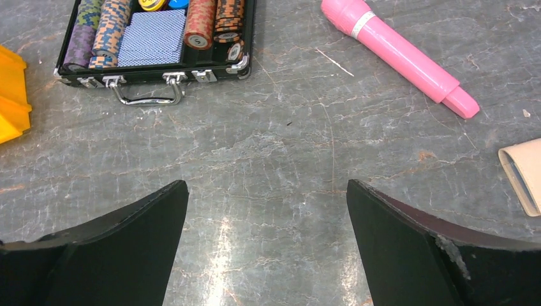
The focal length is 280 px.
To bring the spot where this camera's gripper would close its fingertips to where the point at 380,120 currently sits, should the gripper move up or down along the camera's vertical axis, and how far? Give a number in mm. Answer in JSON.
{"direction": "up", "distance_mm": 59}

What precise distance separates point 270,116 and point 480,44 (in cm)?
28.3

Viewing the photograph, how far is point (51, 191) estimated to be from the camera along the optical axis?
39.5cm

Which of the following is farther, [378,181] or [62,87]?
[62,87]

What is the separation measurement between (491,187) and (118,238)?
36.5cm

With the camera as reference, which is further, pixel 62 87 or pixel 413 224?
pixel 62 87

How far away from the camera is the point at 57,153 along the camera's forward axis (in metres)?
0.412

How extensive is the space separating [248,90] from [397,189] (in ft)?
0.755

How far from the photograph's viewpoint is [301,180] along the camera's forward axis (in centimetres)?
33.9

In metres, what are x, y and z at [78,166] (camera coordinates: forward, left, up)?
(0.399, 0.279, -0.017)

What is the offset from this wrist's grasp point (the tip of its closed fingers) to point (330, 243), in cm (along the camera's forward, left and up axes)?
(16.4, -7.1, -8.5)

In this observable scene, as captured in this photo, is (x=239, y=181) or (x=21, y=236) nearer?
(x=239, y=181)

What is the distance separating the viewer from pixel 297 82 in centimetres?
37.6

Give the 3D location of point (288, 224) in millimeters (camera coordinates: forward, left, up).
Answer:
(327, -22, -84)

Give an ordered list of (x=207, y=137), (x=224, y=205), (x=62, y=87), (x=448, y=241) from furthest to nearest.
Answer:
(x=62, y=87) > (x=207, y=137) > (x=224, y=205) > (x=448, y=241)

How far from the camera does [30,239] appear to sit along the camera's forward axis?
0.380 meters

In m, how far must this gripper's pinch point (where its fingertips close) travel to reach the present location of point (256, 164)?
0.205

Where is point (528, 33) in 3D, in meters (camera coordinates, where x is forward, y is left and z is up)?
(0.342, -0.324, 0.151)

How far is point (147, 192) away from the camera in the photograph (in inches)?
14.53

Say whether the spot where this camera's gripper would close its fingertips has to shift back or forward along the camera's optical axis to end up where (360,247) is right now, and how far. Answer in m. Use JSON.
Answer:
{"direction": "back", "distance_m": 0.020}

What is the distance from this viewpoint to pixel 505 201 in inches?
11.64

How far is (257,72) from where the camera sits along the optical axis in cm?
39.1

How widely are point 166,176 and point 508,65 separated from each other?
45.5cm

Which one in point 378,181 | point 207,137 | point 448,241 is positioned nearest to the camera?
point 448,241

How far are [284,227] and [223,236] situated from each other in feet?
0.246

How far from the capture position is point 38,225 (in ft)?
1.257

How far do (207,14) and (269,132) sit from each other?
0.630ft
